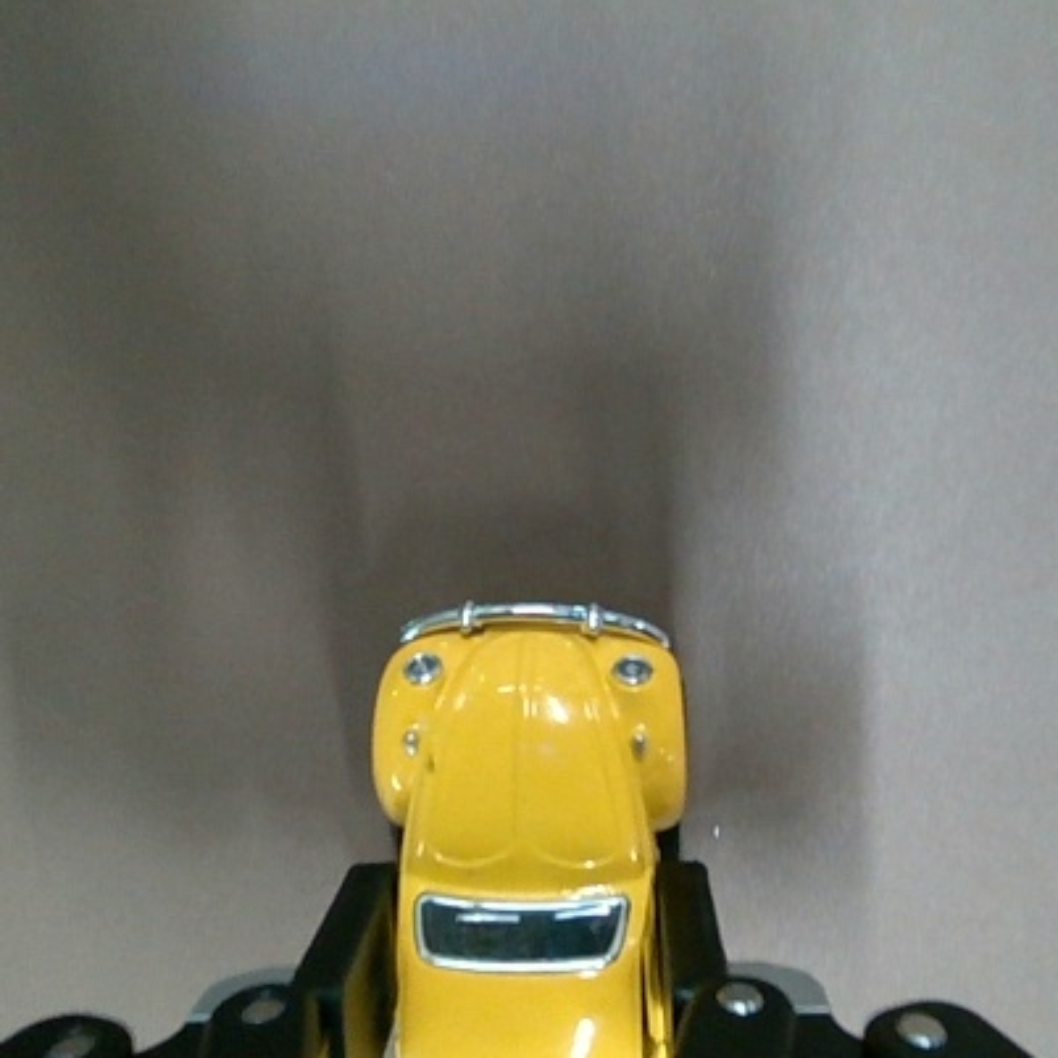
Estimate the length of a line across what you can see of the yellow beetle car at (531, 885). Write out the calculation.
Real span ~ 3.3 cm
Edge pixels: (401, 885), (654, 885)
Span in the image = 654 - 401 = 253 px
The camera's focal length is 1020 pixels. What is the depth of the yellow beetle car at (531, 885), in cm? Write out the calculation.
Depth = focal length * real span / span in the image = 1020 * 3.3 / 253 = 13.3 cm
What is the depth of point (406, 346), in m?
0.16
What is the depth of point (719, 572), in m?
0.16
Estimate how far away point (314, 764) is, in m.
0.17
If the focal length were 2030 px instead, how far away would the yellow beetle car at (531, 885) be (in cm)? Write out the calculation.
Depth = focal length * real span / span in the image = 2030 * 3.3 / 253 = 26.5 cm
